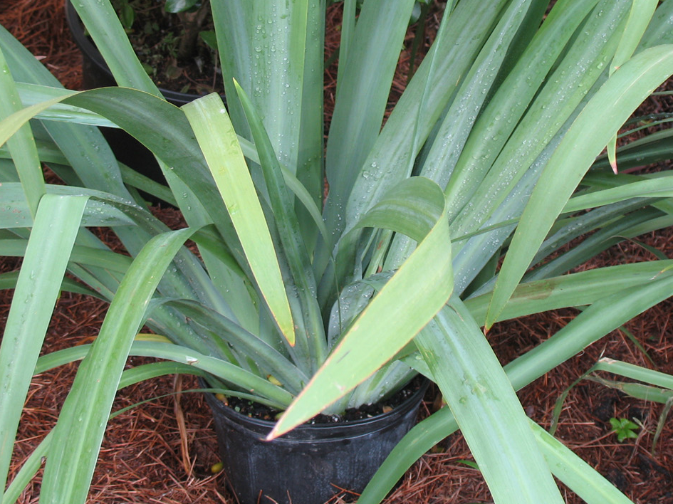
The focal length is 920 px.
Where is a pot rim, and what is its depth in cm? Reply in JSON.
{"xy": [320, 427], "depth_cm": 92.2}
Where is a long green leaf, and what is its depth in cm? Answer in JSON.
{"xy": [391, 7], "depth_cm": 92.5}
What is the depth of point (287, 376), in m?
0.92
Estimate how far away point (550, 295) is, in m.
0.88
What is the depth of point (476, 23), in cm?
91.4
